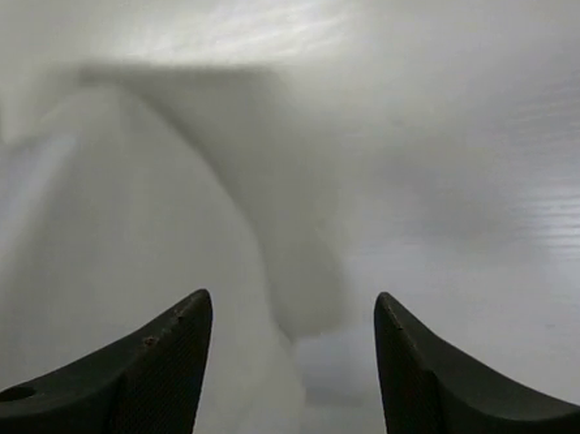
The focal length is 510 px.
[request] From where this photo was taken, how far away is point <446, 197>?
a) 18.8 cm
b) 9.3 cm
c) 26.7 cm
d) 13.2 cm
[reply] c
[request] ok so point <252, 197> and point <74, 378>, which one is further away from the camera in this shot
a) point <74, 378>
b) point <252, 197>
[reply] b
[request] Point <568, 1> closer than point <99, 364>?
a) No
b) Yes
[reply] a
